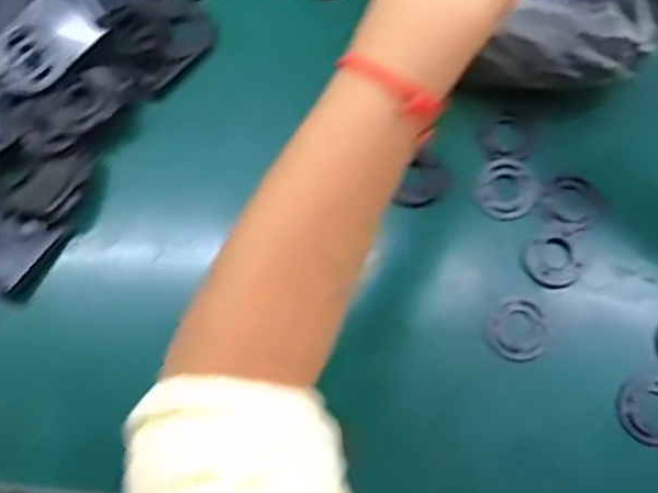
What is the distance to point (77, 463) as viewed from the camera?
485 millimetres

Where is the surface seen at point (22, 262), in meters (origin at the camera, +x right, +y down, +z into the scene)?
(-0.206, 0.011, 0.507)

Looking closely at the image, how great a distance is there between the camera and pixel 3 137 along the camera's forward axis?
1.692 feet

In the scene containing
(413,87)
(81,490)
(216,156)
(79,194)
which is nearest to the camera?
(413,87)

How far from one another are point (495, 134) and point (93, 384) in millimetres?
330

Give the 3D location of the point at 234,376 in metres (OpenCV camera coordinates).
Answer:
(-0.040, 0.055, 0.312)

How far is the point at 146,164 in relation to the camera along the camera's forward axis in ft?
1.809

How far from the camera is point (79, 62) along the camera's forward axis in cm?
52.9

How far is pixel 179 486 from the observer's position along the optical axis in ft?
0.937

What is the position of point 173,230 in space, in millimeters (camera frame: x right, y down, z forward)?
(-119, -13, 564)

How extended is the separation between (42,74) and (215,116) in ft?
0.413

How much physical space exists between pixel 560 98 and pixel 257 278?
1.001ft

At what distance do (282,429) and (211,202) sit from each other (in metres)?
0.317

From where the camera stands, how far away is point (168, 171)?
1.842ft

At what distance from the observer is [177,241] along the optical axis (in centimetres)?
56.5

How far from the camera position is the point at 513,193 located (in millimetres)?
504

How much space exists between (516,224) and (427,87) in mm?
224

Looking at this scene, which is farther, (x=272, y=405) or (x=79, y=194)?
(x=79, y=194)

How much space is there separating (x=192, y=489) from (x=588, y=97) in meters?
0.390

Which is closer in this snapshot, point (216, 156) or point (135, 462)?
point (135, 462)

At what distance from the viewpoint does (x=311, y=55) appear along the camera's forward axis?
598 mm

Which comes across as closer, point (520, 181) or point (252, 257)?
point (252, 257)

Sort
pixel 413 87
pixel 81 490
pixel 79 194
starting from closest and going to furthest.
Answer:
pixel 413 87 → pixel 81 490 → pixel 79 194
